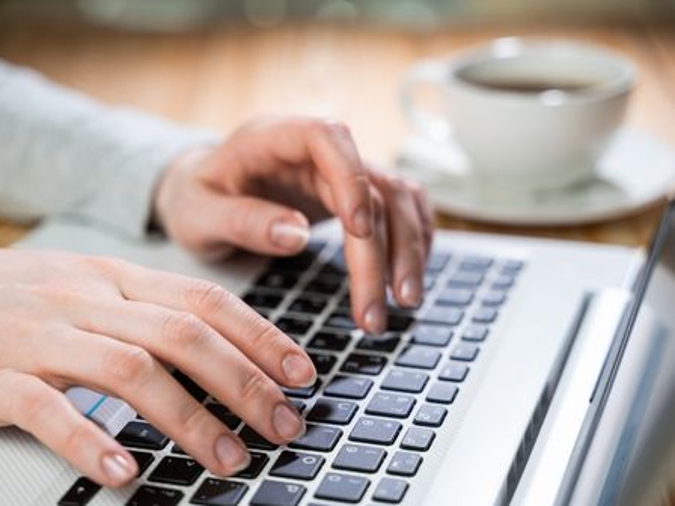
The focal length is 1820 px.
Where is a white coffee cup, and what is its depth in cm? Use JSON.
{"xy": [525, 110], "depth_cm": 78.2}
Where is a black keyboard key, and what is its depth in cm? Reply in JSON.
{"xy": [154, 500], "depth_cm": 55.1}
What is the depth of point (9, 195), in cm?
79.5
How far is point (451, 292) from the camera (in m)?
0.68
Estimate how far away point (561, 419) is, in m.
0.60
